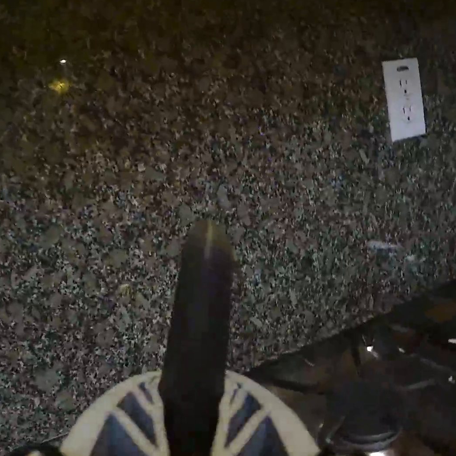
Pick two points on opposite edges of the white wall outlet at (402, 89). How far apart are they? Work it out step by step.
Physical size ≈ 11.2 cm
Endpoints: (399, 59), (409, 137)
Apparent size = √((409 - 399)² + (137 - 59)²) = 79 px
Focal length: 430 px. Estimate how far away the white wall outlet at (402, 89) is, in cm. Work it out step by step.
Depth = focal length × physical size / apparent size = 430 × 11.2 / 79 = 61.0 cm
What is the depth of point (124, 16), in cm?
44.2
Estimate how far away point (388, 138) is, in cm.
59.1
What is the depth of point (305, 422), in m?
0.413
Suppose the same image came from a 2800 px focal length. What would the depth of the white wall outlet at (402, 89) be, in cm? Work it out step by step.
Depth = focal length × physical size / apparent size = 2800 × 11.2 / 79 = 397.0 cm
